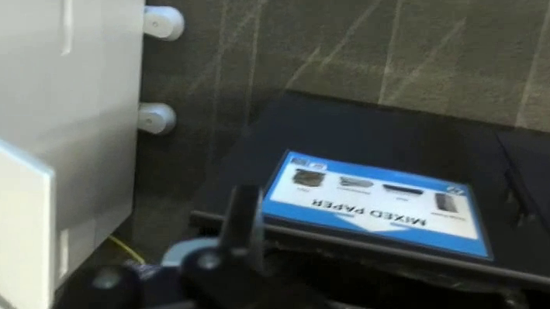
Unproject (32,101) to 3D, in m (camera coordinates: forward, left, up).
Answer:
(0.943, 0.390, 0.088)

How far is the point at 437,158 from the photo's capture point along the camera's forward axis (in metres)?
0.957

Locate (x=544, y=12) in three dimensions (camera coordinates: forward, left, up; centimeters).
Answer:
(112.5, -55.3, 29.2)

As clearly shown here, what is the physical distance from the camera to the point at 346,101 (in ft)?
4.159

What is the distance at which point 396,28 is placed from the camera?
1.209 metres

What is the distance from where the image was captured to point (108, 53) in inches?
46.13

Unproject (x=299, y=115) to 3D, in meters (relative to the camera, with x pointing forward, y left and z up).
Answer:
(1.097, -0.049, 0.076)

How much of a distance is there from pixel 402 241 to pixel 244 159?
289 mm

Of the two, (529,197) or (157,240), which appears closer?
(529,197)

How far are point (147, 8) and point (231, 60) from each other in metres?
0.225

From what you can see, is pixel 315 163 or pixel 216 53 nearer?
pixel 315 163

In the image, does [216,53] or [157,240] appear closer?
[216,53]

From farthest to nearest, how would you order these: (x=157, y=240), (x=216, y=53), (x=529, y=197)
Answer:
1. (x=157, y=240)
2. (x=216, y=53)
3. (x=529, y=197)

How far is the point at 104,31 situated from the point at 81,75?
0.112m

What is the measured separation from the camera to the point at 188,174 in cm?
145.4

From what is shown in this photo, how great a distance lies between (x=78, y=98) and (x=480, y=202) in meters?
0.746

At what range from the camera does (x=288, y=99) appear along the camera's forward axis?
119.5cm

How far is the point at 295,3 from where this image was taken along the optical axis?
124.4cm

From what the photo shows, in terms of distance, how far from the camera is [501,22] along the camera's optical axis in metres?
1.152

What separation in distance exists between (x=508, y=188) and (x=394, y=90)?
0.450 m

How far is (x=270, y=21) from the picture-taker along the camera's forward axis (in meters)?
1.271

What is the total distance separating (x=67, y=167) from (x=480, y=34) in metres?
0.876

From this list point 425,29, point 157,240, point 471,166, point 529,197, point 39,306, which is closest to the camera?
point 39,306
